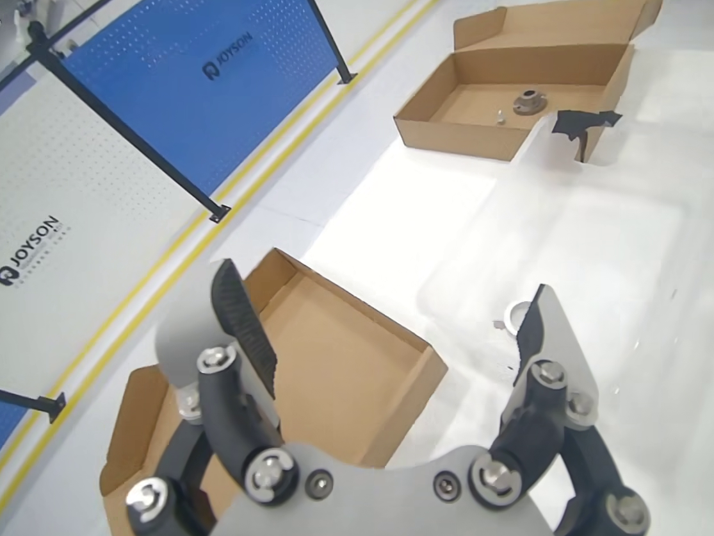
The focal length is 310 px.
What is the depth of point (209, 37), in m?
1.585
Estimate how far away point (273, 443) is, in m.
0.071
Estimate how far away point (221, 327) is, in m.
0.087
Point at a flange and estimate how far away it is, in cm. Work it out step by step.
Pixel: (527, 102)
Endpoints: (513, 102), (547, 102)
Apparent size = 547 - 513 = 34 px
Physical size ≈ 5.4 cm
Distance from the camera = focal length * physical size / apparent size = 310 * 5.4 / 34 = 49.2 cm
